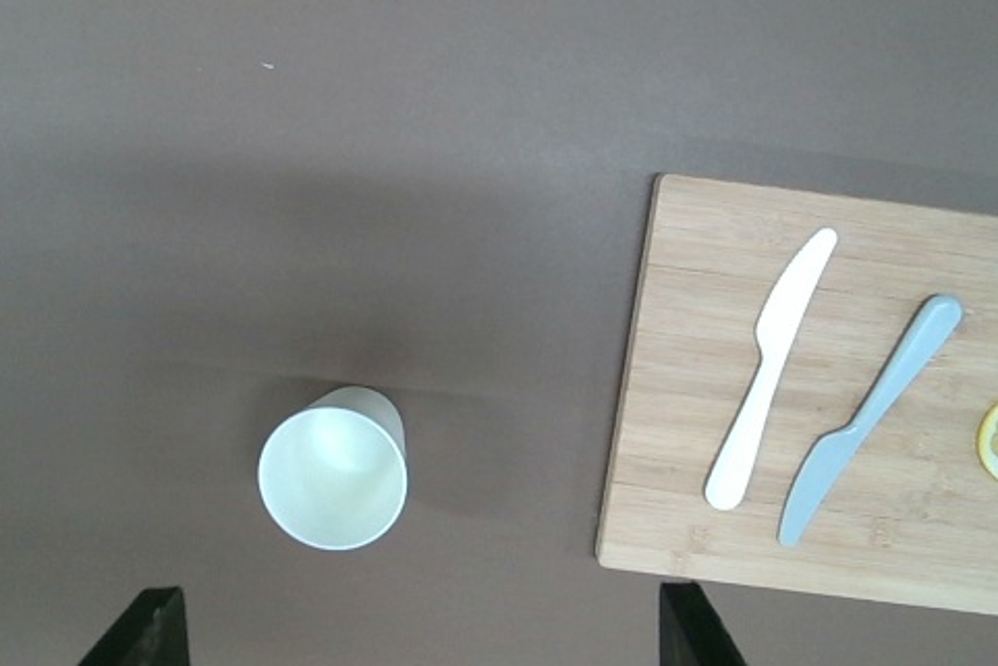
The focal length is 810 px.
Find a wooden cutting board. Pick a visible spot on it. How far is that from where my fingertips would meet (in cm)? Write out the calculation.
Where the fingertips would meet: pixel (422, 596), depth ≈ 16.4 cm
Wooden cutting board: pixel (916, 528), depth ≈ 48.1 cm
Forward = object depth - fingertip depth = 48.1 - 16.4 = 31.7 cm
Right of the fingertips ≈ 27.6 cm
Down from the fingertips ≈ 7.5 cm
Distance = √(forward² + right² + down²) = √(31.7² + 27.6² + 7.5²) = 42.7 cm
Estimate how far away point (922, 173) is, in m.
0.462
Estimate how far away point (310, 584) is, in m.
0.503
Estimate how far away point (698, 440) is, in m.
0.474
